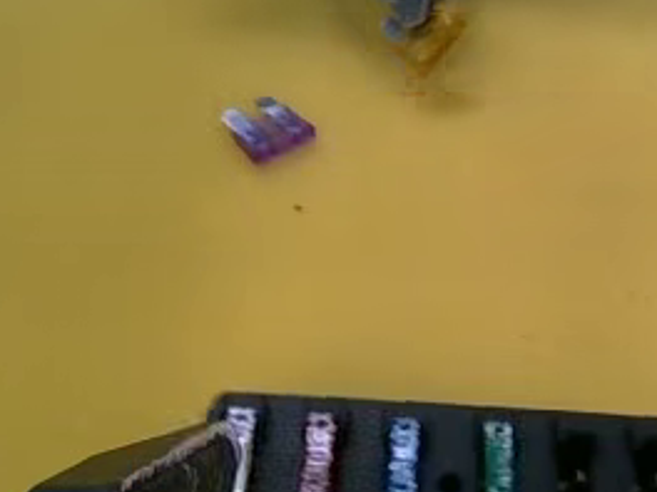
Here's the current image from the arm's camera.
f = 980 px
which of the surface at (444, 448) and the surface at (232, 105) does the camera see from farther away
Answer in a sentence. It's the surface at (232, 105).
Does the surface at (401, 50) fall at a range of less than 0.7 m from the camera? yes
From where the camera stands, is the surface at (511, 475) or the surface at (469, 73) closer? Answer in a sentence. The nearer one is the surface at (511, 475).
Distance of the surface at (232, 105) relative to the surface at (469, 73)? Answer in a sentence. I get 0.066 m.
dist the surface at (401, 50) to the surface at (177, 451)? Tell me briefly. Somewhere around 0.209 m.
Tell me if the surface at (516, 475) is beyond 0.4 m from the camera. no
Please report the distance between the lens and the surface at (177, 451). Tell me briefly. Around 0.091 m.
